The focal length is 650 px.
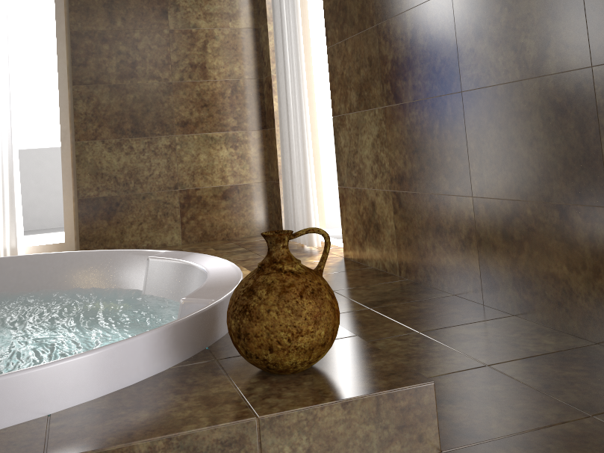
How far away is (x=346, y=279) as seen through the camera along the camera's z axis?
283 cm

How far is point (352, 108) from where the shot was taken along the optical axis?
3049 millimetres

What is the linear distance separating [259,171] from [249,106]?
0.45 metres

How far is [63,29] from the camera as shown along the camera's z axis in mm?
4008

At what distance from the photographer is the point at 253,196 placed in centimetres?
443

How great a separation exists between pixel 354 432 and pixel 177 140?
10.7 ft

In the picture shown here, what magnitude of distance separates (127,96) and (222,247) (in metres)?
1.16

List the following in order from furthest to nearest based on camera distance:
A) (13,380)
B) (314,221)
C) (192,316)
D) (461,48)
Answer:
(314,221) > (461,48) > (192,316) > (13,380)

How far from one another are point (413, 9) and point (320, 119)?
1.86 meters

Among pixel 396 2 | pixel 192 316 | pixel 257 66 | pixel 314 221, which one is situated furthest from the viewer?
pixel 257 66

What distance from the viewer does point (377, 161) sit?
287 centimetres

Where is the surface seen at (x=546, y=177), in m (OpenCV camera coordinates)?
(0.69, -0.14, 1.87)

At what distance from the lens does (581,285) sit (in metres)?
1.82

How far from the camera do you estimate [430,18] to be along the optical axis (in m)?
2.30

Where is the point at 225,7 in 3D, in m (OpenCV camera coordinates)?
(-0.52, -1.49, 4.25)

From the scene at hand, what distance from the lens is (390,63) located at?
263 centimetres

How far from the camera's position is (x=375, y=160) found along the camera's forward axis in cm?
288

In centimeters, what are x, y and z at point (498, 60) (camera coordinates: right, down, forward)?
(61, -51, 198)

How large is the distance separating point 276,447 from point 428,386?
0.30 m

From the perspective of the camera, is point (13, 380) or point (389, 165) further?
point (389, 165)

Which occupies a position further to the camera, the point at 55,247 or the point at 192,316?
the point at 55,247

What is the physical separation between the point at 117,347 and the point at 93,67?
10.2 ft
